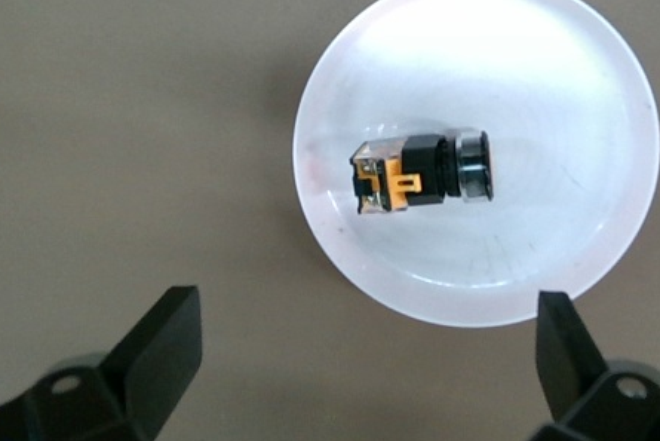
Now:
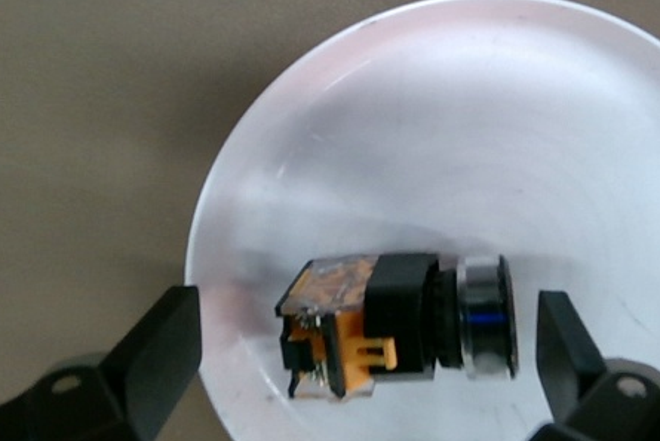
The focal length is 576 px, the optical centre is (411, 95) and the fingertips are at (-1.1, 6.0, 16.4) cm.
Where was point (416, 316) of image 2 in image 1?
[431, 161]
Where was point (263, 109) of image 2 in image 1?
[336, 46]
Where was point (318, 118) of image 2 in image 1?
[369, 51]
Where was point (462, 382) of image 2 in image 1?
[460, 204]
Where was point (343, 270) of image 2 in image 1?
[387, 144]
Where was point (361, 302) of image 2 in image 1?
[399, 154]
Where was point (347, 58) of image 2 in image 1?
[386, 14]
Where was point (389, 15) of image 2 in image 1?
out of view
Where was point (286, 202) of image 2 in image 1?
[350, 105]
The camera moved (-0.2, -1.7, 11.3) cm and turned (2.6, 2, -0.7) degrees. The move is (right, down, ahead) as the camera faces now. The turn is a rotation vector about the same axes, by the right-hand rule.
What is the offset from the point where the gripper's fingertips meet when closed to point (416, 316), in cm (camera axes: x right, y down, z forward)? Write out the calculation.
Match in image 1: (431, 161)
Lens distortion: small
Without the rotation = (431, 161) rotated by (-2.6, -2, 0.7) degrees = (410, 188)
Shift in y = 188 − 316 = -128 px
Pixels from centre = 188 − 95 = 93 px
Depth = (focal length × move down − pixels from centre × move ahead) ÷ shift = (576 × (-1.7) − 93 × 11.3) ÷ (-128) = (-979.2 − 1050.9) ÷ (-128) = -2030.1 ÷ (-128) = 15.9 cm
Right of the camera = (x − centre x) × depth ÷ focal length = (416 − 411) × 15.9 ÷ 576 = 0.1 cm
Down from the camera = (y − centre y) × depth ÷ focal length = (316 − 95) × 15.9 ÷ 576 = 6.1 cm
From the fingertips = (right, down, depth) − fingertips = (0.1, 6.1, 15.9) − (-1.1, 6.0, 16.4) = (1.2, 0.1, -0.5) cm
Would closing now pinch that exact spot? yes
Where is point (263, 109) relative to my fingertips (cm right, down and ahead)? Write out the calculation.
Match in image 1: (336, 46)
Lens distortion: small
Without the rotation = (336, 46) rotated by (-2.6, -2, 0.7) degrees = (316, 71)
Shift in x = 316 − 263 = 53 px
Pixels from centre = 316 − 411 = -95 px
Depth = (focal length × move right − pixels from centre × move ahead) ÷ shift = (576 × (-0.2) − (-95) × 11.3) ÷ 53 = (-115.2 − (-1073.5)) ÷ 53 = 958.3 ÷ 53 = 18.1 cm
Right of the camera = (x − centre x) × depth ÷ focal length = (263 − 411) × 18.1 ÷ 576 = -4.7 cm
Down from the camera = (y − centre y) × depth ÷ focal length = (109 − 95) × 18.1 ÷ 576 = 0.4 cm
From the fingertips = (right, down, depth) − fingertips = (-4.7, 0.4, 18.1) − (-1.1, 6.0, 16.4) = (-3.6, -5.6, 1.7) cm
Would closing now pinch that exact spot? no
